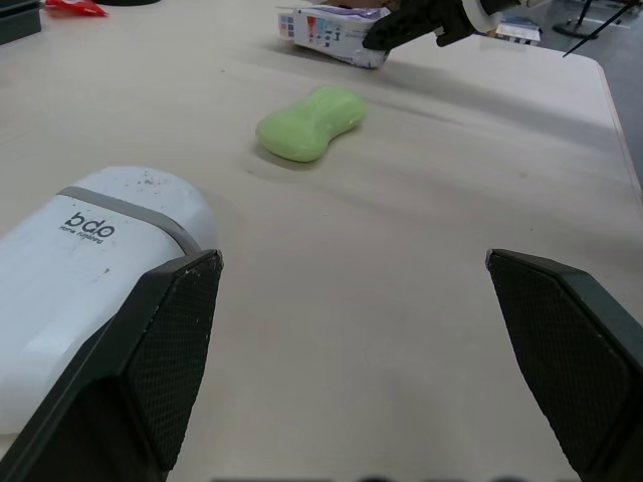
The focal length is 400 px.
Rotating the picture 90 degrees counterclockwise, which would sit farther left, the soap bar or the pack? the pack
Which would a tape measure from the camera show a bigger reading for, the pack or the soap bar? the pack
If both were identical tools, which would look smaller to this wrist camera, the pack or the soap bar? the pack
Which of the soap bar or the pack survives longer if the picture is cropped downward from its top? the soap bar
